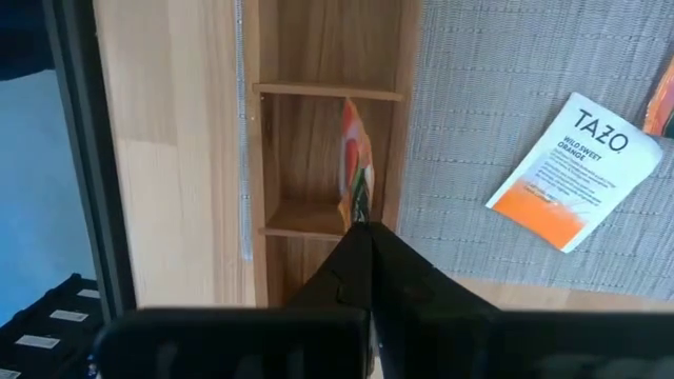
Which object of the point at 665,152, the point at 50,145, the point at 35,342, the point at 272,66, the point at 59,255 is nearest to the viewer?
the point at 272,66

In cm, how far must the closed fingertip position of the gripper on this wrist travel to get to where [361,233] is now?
1.4

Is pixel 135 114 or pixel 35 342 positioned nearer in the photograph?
pixel 135 114

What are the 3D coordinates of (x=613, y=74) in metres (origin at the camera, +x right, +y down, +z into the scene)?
(0.154, -0.064, 0.187)

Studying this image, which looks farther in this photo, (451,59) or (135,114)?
(135,114)

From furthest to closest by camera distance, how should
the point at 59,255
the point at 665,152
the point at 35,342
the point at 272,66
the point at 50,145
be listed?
the point at 59,255, the point at 50,145, the point at 35,342, the point at 665,152, the point at 272,66

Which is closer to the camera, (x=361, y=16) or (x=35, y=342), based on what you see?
(x=361, y=16)

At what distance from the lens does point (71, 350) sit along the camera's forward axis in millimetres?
392

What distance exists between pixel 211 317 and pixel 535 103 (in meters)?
0.216

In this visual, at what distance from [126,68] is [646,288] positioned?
37.5 centimetres

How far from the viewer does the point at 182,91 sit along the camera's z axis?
21.6cm

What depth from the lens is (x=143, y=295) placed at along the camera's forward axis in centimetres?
27.9

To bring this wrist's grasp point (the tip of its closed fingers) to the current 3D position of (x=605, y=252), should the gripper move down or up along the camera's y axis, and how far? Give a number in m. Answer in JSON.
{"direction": "down", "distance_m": 0.023}

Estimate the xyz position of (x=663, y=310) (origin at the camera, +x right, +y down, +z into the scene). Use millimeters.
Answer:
(229, 84, 236)

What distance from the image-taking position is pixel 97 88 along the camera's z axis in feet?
0.720

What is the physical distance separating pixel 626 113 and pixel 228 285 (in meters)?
0.287

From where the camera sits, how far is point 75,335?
0.410m

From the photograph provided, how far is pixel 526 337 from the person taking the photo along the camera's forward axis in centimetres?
3.4

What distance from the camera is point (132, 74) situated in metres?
0.216

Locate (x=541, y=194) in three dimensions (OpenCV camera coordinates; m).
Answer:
(0.129, 0.003, 0.212)

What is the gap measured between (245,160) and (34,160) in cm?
129.3

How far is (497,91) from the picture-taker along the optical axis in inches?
7.71

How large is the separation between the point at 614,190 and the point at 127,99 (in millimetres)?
313

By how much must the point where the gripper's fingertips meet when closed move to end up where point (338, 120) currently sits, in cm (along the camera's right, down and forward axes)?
(-0.9, -6.0, 9.6)

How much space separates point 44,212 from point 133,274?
1250 mm

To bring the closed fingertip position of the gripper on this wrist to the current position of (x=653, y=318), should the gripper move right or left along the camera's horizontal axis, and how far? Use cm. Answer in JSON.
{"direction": "right", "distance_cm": 2.2}

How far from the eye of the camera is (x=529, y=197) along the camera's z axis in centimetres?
21.4
